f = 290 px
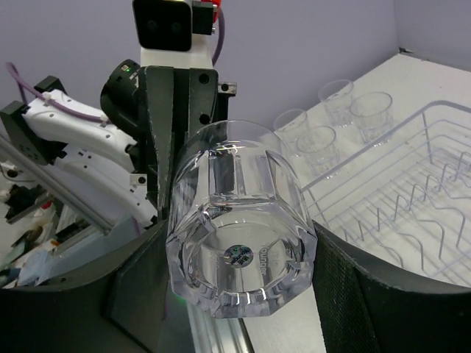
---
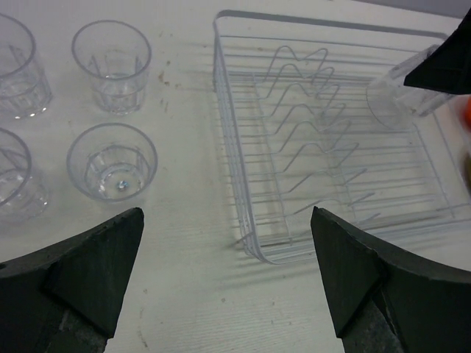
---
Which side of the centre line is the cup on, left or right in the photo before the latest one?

Right.

